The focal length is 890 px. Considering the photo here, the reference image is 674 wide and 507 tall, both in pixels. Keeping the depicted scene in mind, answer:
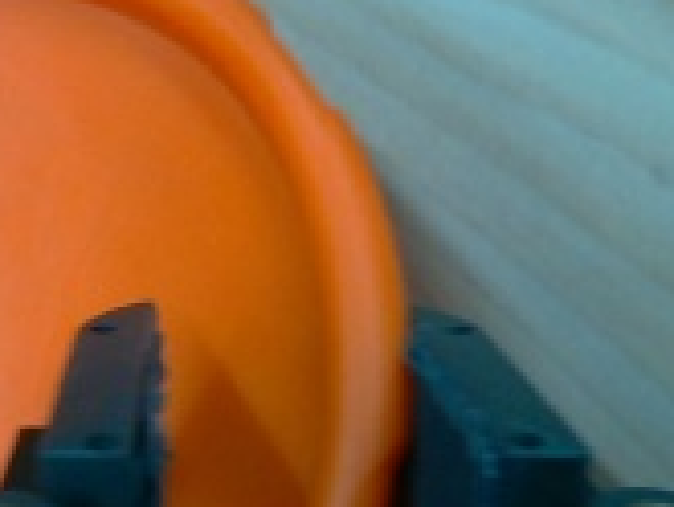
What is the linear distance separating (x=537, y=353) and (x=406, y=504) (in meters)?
0.045

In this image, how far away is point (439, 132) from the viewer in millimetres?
143

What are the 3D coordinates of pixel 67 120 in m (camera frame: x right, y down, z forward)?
(-0.039, -0.019, 0.126)

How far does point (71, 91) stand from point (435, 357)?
0.235 feet

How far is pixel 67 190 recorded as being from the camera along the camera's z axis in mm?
120

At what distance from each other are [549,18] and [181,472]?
98 millimetres

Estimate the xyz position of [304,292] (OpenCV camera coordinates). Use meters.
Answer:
(-0.004, 0.004, 0.100)

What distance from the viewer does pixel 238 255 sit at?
0.106m

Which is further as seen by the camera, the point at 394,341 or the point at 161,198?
the point at 161,198

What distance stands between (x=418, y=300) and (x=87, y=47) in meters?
0.061

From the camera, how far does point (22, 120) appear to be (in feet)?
0.418

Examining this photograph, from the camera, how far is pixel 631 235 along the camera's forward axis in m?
0.133

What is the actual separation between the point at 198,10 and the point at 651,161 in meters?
0.069

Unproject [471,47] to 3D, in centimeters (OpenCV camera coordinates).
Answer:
(2.1, -3.3, 15.1)

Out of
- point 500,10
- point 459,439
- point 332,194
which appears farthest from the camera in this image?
point 500,10

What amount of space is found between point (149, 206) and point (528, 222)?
2.18 inches

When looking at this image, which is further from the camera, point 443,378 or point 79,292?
point 79,292

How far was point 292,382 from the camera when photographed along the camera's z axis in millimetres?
97

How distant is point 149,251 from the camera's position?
0.366ft

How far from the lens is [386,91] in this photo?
148mm

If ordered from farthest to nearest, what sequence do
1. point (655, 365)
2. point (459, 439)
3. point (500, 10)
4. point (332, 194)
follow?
point (500, 10)
point (655, 365)
point (332, 194)
point (459, 439)

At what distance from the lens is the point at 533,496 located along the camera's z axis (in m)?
0.070

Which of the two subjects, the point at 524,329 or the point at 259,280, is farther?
the point at 524,329
